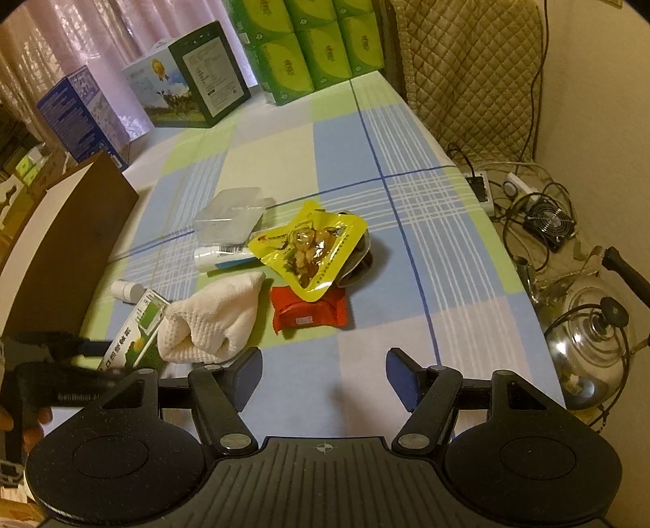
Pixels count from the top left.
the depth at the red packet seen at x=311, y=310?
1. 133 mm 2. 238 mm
2
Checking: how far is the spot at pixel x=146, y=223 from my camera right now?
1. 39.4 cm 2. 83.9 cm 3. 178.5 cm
1
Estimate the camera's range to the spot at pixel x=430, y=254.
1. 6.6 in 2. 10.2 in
2
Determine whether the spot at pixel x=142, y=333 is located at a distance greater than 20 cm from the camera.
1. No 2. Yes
2
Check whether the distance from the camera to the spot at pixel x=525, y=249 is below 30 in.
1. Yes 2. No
1
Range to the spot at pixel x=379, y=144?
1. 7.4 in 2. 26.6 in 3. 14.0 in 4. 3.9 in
3
